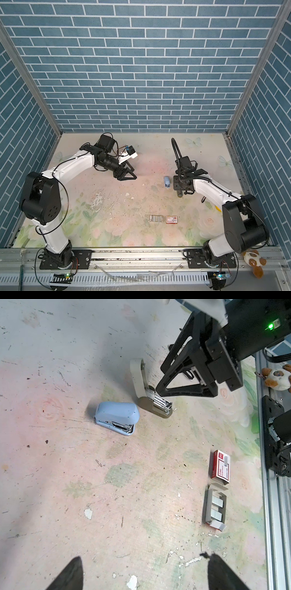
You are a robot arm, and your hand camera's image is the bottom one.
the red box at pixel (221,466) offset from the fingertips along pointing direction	22.1 centimeters.
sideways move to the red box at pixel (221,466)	Right 13.9 centimeters.
